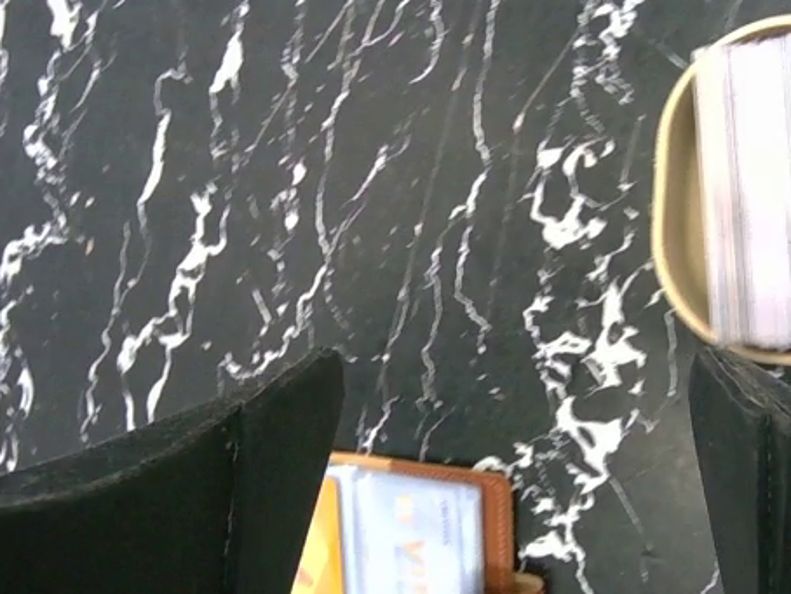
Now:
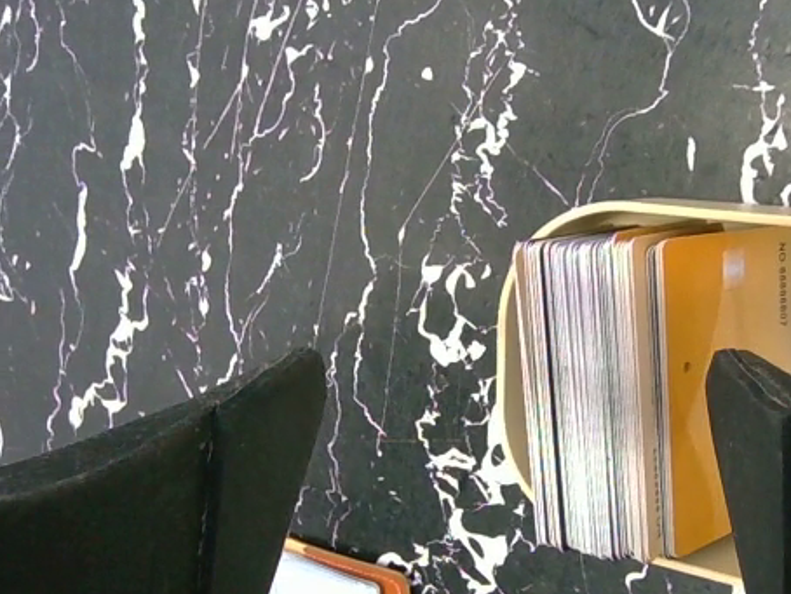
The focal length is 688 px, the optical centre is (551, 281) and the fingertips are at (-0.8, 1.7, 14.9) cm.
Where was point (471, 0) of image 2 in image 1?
out of view
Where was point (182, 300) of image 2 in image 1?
[266, 217]
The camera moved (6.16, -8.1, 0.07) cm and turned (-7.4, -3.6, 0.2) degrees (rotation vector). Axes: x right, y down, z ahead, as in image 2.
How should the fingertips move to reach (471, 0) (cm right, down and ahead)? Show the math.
Same point in image 1: out of view, so can't triangulate
Estimated depth ≈ 23.9 cm
Right of the camera = (x − centre x) × depth / focal length = (471 − 551) × 23.9 / 688 = -2.8 cm
Down from the camera = (y − centre y) × depth / focal length = (0 − 281) × 23.9 / 688 = -9.8 cm
From the fingertips = (right, down, depth) − fingertips = (-2.8, -9.8, 23.9) − (-0.8, 1.7, 14.9) = (-2.0, -11.5, 9.0) cm
Would the fingertips close on that exact spot? no
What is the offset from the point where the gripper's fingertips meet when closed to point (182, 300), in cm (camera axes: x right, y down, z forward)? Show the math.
Same point in image 1: (266, 217)
Lens distortion: small
Without the rotation = (266, 217) rotated by (7.4, 3.6, -0.2) degrees = (310, 129)
Shift in y = 129 − 300 = -171 px
Pixels from centre = 129 − 281 = -152 px
Depth = (focal length × move down − pixels from centre × move ahead) / shift = (688 × (-8.1) − (-152) × 0.07) / (-171) = (-5572.8 − (-10.64)) / (-171) = -5562.16 / (-171) = 32.5 cm
Right of the camera ≈ -17.6 cm
Down from the camera ≈ 0.9 cm
From the fingertips = (right, down, depth) − fingertips = (-17.6, 0.9, 32.5) − (-0.8, 1.7, 14.9) = (-16.8, -0.8, 17.6) cm
Would the fingertips close on that exact spot? no
